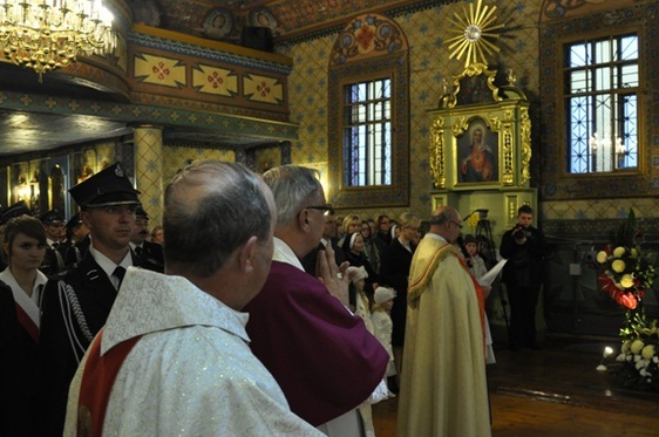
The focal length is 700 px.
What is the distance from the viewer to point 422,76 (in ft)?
38.3

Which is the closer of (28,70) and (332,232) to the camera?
(332,232)

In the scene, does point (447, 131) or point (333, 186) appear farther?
point (333, 186)

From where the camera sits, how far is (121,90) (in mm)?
10535

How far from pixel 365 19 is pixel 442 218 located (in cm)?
839

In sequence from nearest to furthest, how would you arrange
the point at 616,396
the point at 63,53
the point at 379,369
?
the point at 379,369 → the point at 616,396 → the point at 63,53

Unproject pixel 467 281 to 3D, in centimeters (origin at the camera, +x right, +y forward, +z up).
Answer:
(100, 503, -46)

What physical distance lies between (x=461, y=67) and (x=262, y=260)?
10.3 metres

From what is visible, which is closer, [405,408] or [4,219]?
[405,408]

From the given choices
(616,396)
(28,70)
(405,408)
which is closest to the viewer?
(405,408)

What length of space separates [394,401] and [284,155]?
8218 mm

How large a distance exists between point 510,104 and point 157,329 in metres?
9.49

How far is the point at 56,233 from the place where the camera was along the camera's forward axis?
783 centimetres

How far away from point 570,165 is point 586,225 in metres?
0.93

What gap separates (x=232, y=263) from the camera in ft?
4.36

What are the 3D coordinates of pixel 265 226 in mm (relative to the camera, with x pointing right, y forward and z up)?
(-122, 1362, -16)

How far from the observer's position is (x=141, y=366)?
1211mm

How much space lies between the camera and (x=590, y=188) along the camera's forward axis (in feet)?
31.5

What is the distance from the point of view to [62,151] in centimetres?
1510

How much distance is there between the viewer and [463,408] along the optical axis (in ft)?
15.7

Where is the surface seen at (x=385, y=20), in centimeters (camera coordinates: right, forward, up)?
(97, 1227, 344)

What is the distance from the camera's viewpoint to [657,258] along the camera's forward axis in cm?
889

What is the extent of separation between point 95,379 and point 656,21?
9461 mm
